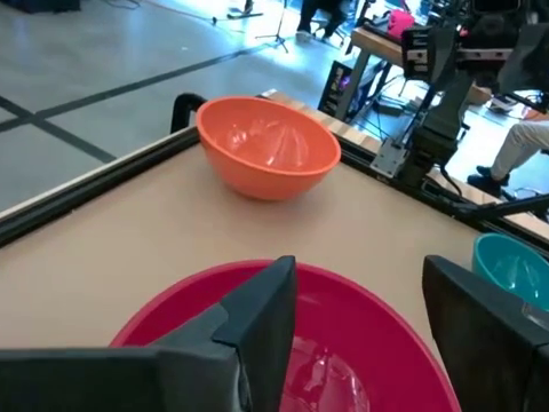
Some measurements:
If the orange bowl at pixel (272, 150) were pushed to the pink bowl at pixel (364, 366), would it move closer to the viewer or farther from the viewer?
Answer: Closer.
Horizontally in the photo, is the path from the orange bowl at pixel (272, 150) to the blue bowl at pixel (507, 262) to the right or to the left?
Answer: Right.
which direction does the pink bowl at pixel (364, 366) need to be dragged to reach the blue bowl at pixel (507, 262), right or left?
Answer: Right.
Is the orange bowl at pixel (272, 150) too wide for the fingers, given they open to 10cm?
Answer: Yep.
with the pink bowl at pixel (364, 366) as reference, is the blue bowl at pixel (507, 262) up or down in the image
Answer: Up.
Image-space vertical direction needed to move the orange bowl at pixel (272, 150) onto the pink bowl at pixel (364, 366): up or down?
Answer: Down.
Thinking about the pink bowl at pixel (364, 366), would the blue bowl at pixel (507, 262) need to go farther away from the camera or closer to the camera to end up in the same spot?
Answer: Closer.
